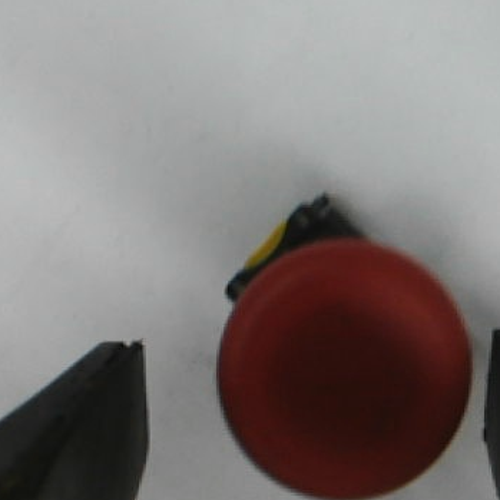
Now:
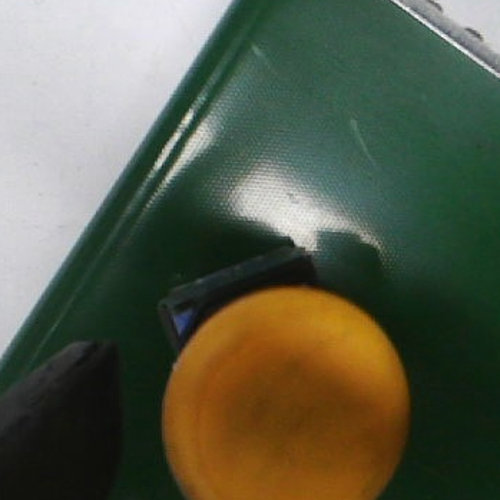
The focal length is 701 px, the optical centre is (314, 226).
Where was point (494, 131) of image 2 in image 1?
out of view
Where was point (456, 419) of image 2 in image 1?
out of view
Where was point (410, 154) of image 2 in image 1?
out of view
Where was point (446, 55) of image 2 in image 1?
out of view
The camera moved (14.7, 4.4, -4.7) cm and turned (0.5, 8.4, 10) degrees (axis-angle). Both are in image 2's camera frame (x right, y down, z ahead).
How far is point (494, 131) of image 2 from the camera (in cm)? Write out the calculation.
Same point in image 1: out of view, so can't triangulate
Depth by eye ~ 18.4 cm
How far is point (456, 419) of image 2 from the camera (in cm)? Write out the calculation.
Same point in image 1: out of view, so can't triangulate
Depth by eye ~ 19.0 cm
